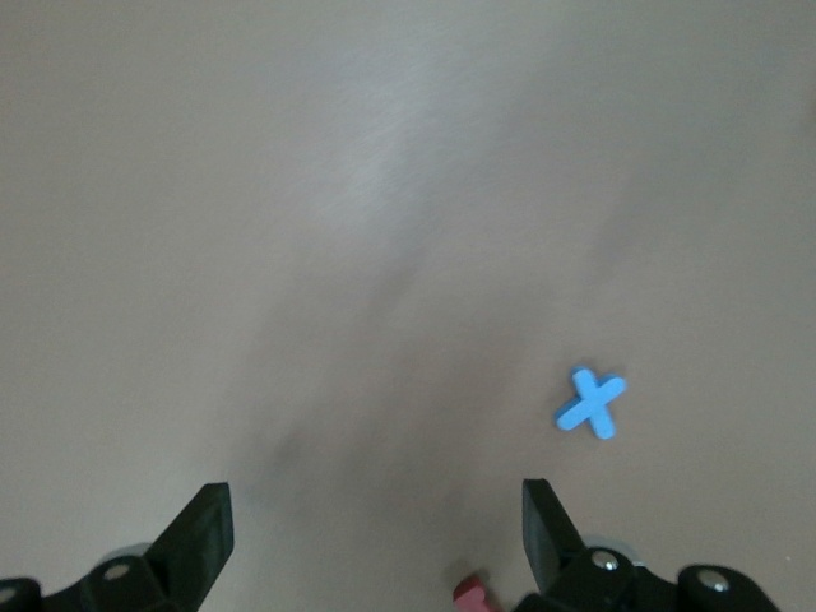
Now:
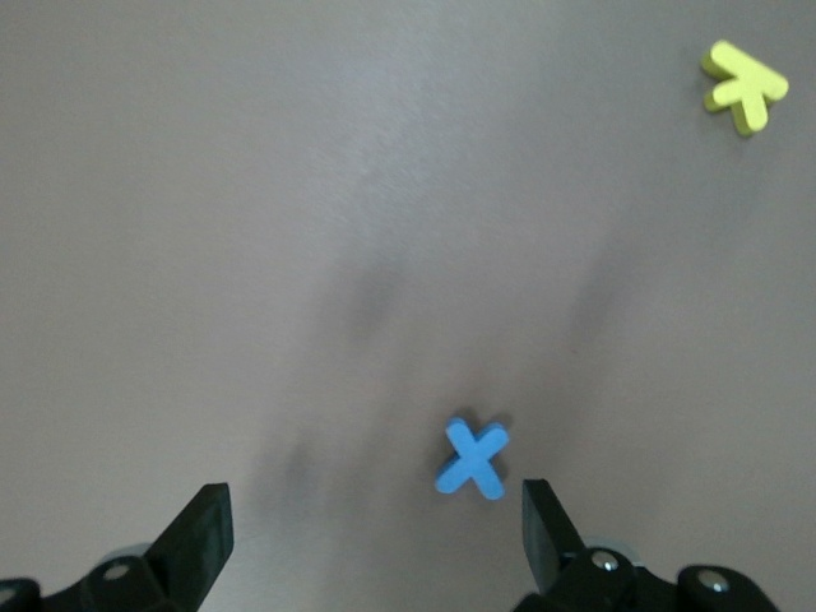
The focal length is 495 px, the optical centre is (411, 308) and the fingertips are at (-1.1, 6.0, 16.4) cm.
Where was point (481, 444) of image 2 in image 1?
[601, 390]
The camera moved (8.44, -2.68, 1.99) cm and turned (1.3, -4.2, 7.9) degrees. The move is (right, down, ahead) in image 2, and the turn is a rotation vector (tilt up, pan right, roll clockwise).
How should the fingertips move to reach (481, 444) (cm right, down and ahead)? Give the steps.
Match in image 1: (601, 390)
Lens distortion: small
With the camera's turn undone = (601, 390) rotated by (-1.3, 4.2, -7.9) degrees = (655, 374)
Parallax in x = 655 - 481 = 174 px
Pixels from centre = 655 - 411 = 244 px
Depth = (focal length * move right - pixels from centre * move ahead) / parallax = (495 * 8.44 - 244 * 1.99) / 174 = (4177.8 - 485.56) / 174 = 3692.24 / 174 = 21.2 cm
Right of the camera = (x - centre x) * depth / focal length = (481 - 411) * 21.2 / 495 = 3.0 cm
Down from the camera = (y - centre y) * depth / focal length = (444 - 308) * 21.2 / 495 = 5.8 cm
Offset = (right, down, depth) - fingertips = (3.0, 5.8, 21.2) - (-1.1, 6.0, 16.4) = (4.1, -0.2, 4.8) cm
Between the fingers? no
